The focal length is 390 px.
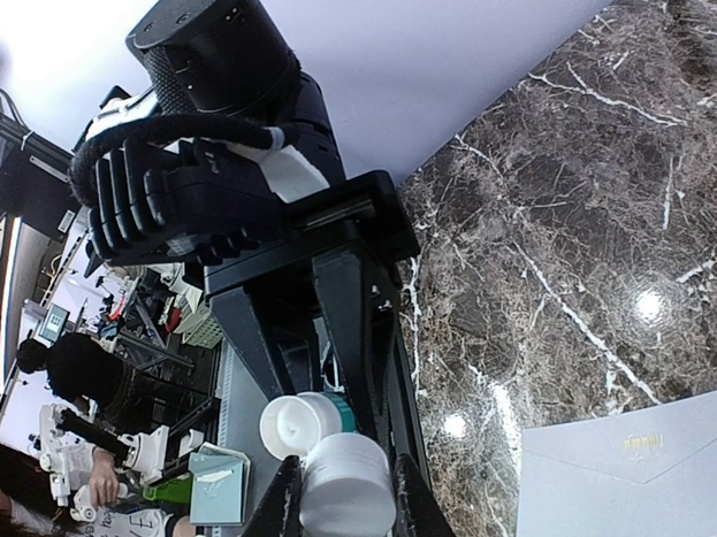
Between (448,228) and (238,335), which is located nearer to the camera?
(238,335)

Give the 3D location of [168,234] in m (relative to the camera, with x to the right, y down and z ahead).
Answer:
(-0.041, -0.008, 0.079)

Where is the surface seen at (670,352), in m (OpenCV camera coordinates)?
(0.253, 0.067, 0.246)

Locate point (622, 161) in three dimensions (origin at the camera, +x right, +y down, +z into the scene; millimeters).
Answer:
(286, -116, 353)

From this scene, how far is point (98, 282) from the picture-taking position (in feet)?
10.937

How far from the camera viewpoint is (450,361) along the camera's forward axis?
0.419 metres

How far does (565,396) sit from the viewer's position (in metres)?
0.303

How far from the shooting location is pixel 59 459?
0.608m

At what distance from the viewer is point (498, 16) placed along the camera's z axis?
1.695 feet

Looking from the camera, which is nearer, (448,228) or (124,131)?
(124,131)

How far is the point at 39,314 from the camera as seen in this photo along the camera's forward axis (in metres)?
2.626

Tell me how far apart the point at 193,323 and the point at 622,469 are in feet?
2.890

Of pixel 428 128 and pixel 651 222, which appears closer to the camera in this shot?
pixel 651 222

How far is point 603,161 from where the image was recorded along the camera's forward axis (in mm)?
371

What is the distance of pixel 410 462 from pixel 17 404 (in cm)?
350.1

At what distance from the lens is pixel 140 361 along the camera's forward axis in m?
3.078

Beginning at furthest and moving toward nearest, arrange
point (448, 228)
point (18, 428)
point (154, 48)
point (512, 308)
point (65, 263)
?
point (65, 263) → point (18, 428) → point (448, 228) → point (512, 308) → point (154, 48)

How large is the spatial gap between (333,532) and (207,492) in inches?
28.33

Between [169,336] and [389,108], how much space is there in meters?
3.410

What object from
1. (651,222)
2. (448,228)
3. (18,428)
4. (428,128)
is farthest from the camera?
(18,428)

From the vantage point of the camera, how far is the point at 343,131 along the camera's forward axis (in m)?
0.645

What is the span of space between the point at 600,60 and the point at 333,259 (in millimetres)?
533

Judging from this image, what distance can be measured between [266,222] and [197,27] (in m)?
0.090
